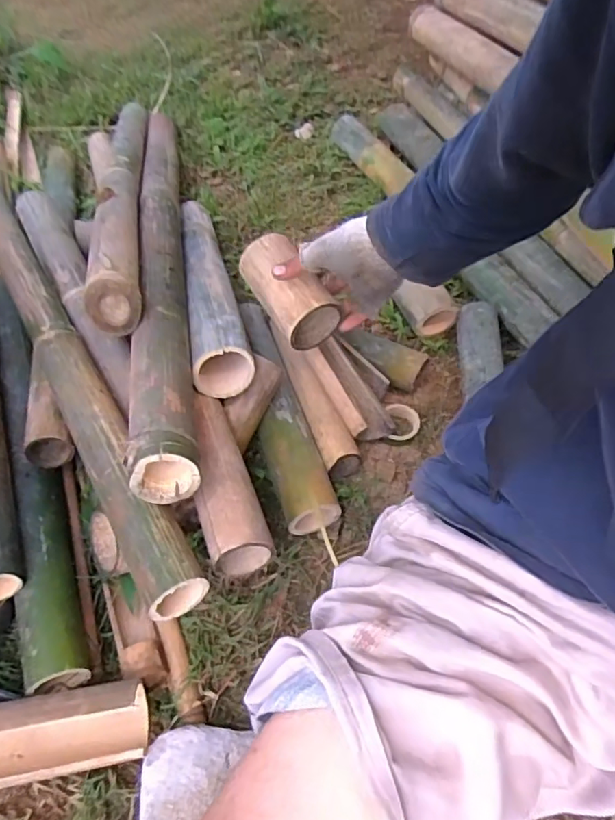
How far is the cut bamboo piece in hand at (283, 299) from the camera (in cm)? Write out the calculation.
Opposite edges: (252, 242), (325, 341)
Actual size ≈ 15.3 cm
Apparent size = sqrt((325 - 252)^2 + (341 - 242)^2) = 123 px
Focal length ≈ 550 px
Distance from the camera = focal length * actual size / apparent size = 550 * 15.3 / 123 = 68.4 cm
